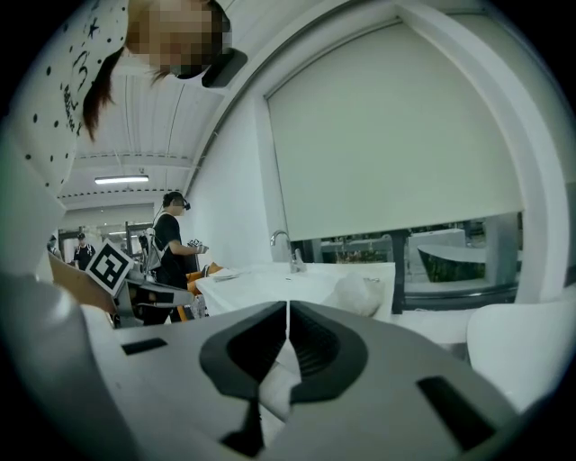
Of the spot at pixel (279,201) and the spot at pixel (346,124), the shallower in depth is the spot at pixel (346,124).
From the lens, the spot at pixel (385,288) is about 35.5 cm away.
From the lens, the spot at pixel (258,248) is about 110.6 cm away.
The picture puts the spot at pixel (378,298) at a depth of 29.4 cm.
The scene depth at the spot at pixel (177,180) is 289.8 cm.
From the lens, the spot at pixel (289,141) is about 102.0 cm away.
